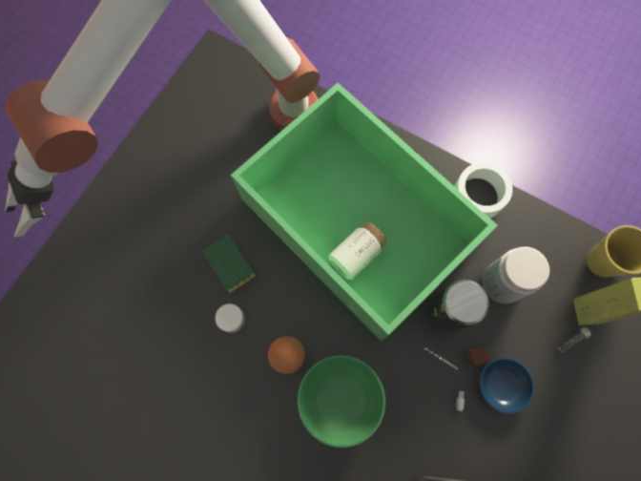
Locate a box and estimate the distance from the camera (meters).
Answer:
(619, 301), 0.791 meters

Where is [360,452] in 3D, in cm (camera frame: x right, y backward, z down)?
(6.7, -86.9, 36.2)

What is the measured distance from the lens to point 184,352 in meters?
0.92

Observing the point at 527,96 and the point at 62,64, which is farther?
the point at 527,96

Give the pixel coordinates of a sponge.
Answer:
(228,263)

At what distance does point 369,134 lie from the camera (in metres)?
0.96

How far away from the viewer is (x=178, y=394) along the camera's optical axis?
2.949 ft

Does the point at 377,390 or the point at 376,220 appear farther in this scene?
the point at 376,220

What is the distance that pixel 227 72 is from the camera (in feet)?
3.54

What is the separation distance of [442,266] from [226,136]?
0.50 meters

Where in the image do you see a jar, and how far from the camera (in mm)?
[515, 275], 823 mm

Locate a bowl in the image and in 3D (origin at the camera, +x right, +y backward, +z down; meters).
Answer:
(506, 385), at (0.325, -0.892, 0.252)

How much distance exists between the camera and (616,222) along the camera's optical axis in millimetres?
1649

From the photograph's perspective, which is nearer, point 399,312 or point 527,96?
point 399,312

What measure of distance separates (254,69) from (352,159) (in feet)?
0.97

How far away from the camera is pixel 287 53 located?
81.8cm

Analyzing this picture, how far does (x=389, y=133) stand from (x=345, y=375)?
1.424 feet

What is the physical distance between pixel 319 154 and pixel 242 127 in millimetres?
168

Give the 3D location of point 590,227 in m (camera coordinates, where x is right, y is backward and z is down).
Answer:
(0.514, -0.973, -0.025)

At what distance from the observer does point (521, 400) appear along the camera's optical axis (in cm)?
87.7

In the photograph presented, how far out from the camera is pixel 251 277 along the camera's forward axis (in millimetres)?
943
